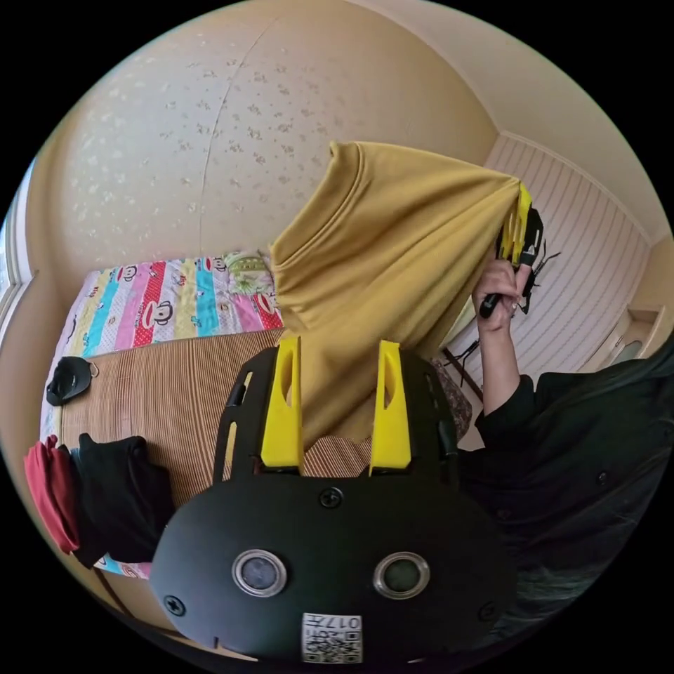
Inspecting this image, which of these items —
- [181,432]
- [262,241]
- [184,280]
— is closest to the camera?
[181,432]

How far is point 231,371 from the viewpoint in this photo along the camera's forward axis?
911 mm

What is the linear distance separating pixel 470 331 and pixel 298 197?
8.954 feet

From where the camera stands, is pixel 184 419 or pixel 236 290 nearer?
pixel 184 419

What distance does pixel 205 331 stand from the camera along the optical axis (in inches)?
39.19

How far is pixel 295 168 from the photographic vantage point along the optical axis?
126.6 cm

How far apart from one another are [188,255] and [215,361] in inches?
47.12

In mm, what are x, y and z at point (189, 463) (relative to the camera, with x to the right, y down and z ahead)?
(-598, 468, 553)

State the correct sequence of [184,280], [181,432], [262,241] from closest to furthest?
[181,432]
[184,280]
[262,241]

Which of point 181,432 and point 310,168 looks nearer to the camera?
point 181,432

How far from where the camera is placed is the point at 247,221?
4.672ft

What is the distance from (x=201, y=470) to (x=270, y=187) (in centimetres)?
196.4

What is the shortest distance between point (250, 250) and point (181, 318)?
3.253 ft

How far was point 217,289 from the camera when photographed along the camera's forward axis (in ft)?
4.149

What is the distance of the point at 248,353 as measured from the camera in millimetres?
1022

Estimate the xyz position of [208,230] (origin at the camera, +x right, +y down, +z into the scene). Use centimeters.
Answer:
(-112.5, -96.3, 129.2)

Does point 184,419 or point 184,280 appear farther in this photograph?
point 184,280

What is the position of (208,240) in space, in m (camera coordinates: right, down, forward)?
(-1.158, -0.901, 1.350)

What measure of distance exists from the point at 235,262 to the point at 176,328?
782 millimetres

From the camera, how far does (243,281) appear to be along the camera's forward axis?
4.489 ft

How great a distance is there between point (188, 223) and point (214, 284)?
627 mm

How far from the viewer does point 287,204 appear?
149.0cm

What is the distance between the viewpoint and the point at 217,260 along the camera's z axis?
4.791 ft
